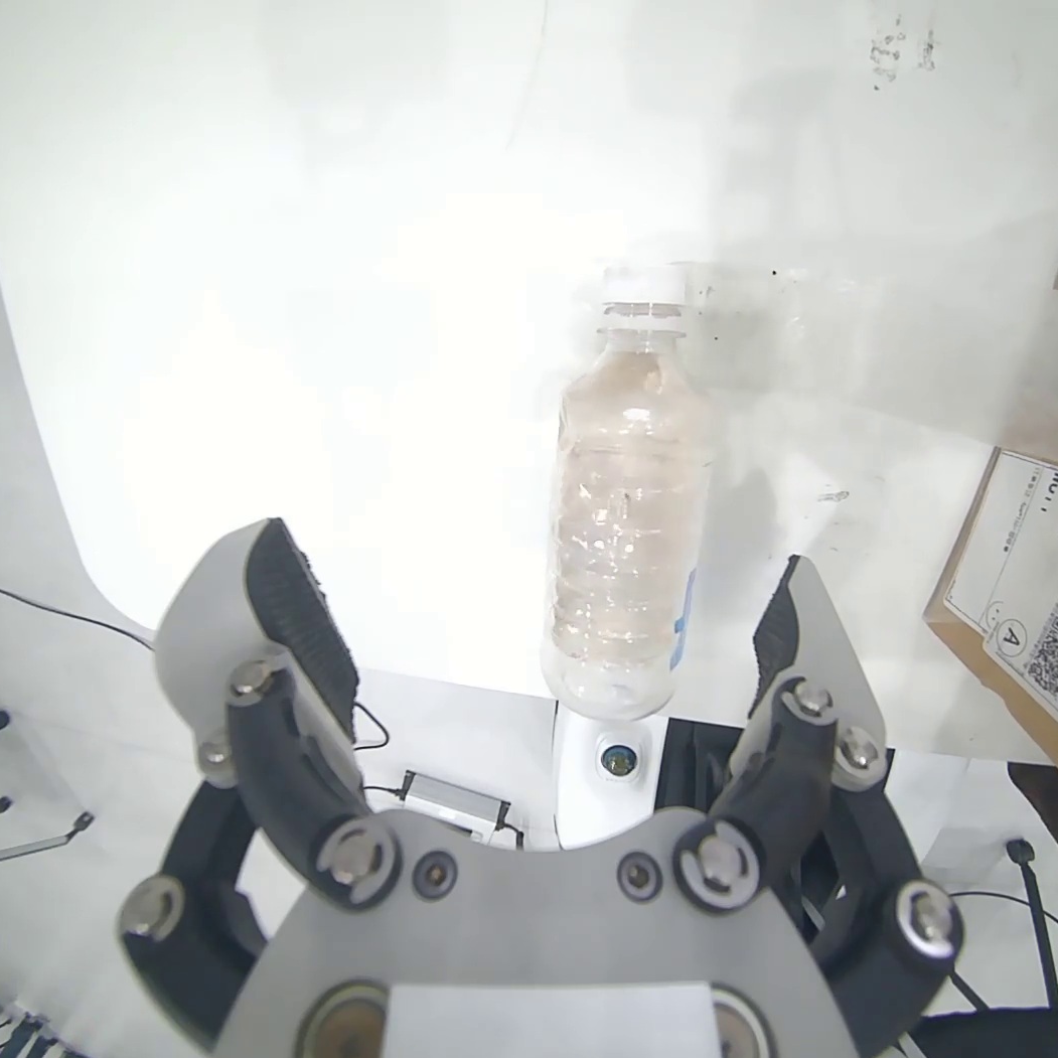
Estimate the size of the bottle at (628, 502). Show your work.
Actual size ≈ 17.5 cm
Edges: (607, 719), (652, 268)
Size in pixels = √((652 − 607)² + (719 − 268)²) = 453 px
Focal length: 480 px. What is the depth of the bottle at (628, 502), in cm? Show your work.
Depth = focal length × actual size ÷ size in pixels = 480 × 17.5 ÷ 453 = 18.5 cm
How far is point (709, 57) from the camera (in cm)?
15.8
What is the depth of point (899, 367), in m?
0.19
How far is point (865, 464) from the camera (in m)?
0.21
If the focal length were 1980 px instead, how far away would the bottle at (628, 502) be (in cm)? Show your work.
Depth = focal length × actual size ÷ size in pixels = 1980 × 17.5 ÷ 453 = 76.5 cm
